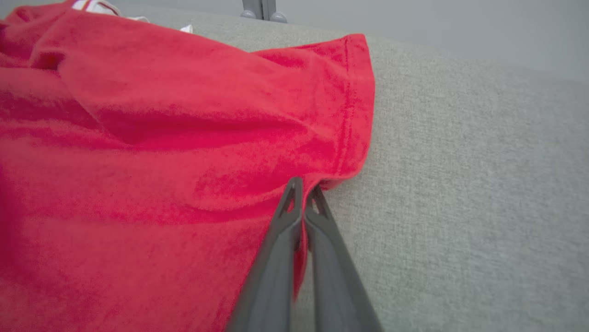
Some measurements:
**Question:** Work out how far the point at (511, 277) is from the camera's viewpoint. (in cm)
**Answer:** 10.7 cm

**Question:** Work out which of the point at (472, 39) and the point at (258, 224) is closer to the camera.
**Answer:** the point at (258, 224)

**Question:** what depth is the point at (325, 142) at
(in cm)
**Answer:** 12.6 cm

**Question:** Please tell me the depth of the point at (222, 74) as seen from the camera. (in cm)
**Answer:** 13.3 cm

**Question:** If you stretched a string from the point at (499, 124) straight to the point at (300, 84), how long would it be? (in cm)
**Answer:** 14.8 cm

